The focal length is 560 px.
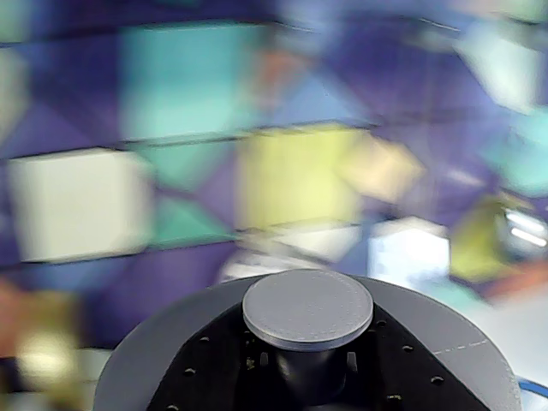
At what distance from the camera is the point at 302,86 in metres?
0.280

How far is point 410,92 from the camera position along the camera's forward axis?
301 mm

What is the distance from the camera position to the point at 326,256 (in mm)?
321

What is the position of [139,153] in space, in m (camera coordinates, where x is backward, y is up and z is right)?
(-0.266, 0.023, -0.073)

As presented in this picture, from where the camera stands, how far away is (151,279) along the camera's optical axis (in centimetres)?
29.1

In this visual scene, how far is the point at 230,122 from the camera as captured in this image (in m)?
0.275

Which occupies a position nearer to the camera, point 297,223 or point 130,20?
point 130,20

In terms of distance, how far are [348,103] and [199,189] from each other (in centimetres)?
8.9

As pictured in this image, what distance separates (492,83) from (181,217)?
190 mm

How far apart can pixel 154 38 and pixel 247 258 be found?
124mm

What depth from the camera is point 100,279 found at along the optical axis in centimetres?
28.1

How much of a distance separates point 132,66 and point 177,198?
68 mm

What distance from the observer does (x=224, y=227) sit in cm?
29.3

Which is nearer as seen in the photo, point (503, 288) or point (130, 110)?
point (130, 110)

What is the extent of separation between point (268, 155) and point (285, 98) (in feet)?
0.100

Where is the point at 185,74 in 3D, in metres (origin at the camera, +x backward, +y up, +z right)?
(-0.259, 0.060, -0.050)

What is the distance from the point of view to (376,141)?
1.001ft

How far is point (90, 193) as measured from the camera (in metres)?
0.265

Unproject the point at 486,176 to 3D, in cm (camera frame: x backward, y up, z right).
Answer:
(-33.7, 1.6, 11.8)

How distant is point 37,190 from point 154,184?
0.180 feet

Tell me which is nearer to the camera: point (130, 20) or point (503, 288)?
point (130, 20)
